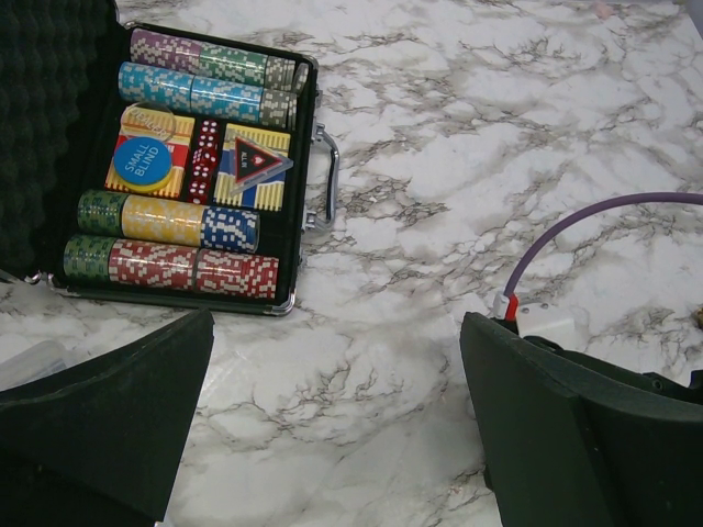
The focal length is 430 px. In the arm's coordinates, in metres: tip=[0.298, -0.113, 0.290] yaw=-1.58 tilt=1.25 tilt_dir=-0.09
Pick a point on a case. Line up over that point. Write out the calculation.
Case: at (64, 49)
Where the gripper would land: (282, 393)
Offset right in the image ≈ -0.209 m
Offset up in the image ≈ 0.271 m
Image right, in the arm's axes = (cos(yaw), sin(yaw)) = (cos(-1.58), sin(-1.58)) = (-0.009, -1.000)
Image up, in the arm's axes = (-sin(yaw), cos(yaw)) = (1.000, -0.009)
Move = offset right × image right + offset up × image up = -0.209 × (-0.009, -1.000) + 0.271 × (1.000, -0.009) = (0.273, 0.207) m
New position = tip + move = (0.298, -0.113) + (0.273, 0.207) = (0.571, 0.094) m
Length of the move = √(0.273² + 0.207²) = 0.343 m
Lined up to begin with (within 0.02 m)? 0.343 ≥ 0.02, so no
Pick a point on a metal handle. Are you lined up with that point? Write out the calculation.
Metal handle: at (315, 224)
Where the gripper would land: (282, 393)
Offset right in the image ≈ 0.022 m
Offset up in the image ≈ 0.162 m
Image right, in the arm's axes = (cos(yaw), sin(yaw)) = (cos(-1.58), sin(-1.58)) = (-0.009, -1.000)
Image up, in the arm's axes = (-sin(yaw), cos(yaw)) = (1.000, -0.009)
Move = offset right × image right + offset up × image up = 0.022 × (-0.009, -1.000) + 0.162 × (1.000, -0.009) = (0.162, -0.023) m
New position = tip + move = (0.298, -0.113) + (0.162, -0.023) = (0.460, -0.136) m
Length of the move = √(0.162² + (-0.023)²) = 0.164 m
Lined up (within 0.02 m)? 0.164 ≥ 0.02, so no
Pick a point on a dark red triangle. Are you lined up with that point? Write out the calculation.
Dark red triangle: at (253, 159)
Where the gripper would land: (282, 393)
Offset right in the image ≈ -0.045 m
Offset up in the image ≈ 0.219 m
Image right, in the arm's axes = (cos(yaw), sin(yaw)) = (cos(-1.58), sin(-1.58)) = (-0.009, -1.000)
Image up, in the arm's axes = (-sin(yaw), cos(yaw)) = (1.000, -0.009)
Move = offset right × image right + offset up × image up = -0.045 × (-0.009, -1.000) + 0.219 × (1.000, -0.009) = (0.219, 0.043) m
New position = tip + move = (0.298, -0.113) + (0.219, 0.043) = (0.517, -0.070) m
Length of the move = √(0.219² + 0.043²) = 0.223 m
Lined up (within 0.02 m)? 0.223 ≥ 0.02, so no
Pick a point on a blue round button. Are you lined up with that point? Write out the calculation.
Blue round button: at (143, 158)
Where the gripper would land: (282, 393)
Offset right in the image ≈ -0.145 m
Offset up in the image ≈ 0.205 m
Image right, in the arm's axes = (cos(yaw), sin(yaw)) = (cos(-1.58), sin(-1.58)) = (-0.009, -1.000)
Image up, in the arm's axes = (-sin(yaw), cos(yaw)) = (1.000, -0.009)
Move = offset right × image right + offset up × image up = -0.145 × (-0.009, -1.000) + 0.205 × (1.000, -0.009) = (0.206, 0.143) m
New position = tip + move = (0.298, -0.113) + (0.206, 0.143) = (0.504, 0.030) m
Length of the move = √(0.206² + 0.143²) = 0.251 m
Lined up (within 0.02 m)? 0.251 ≥ 0.02, so no
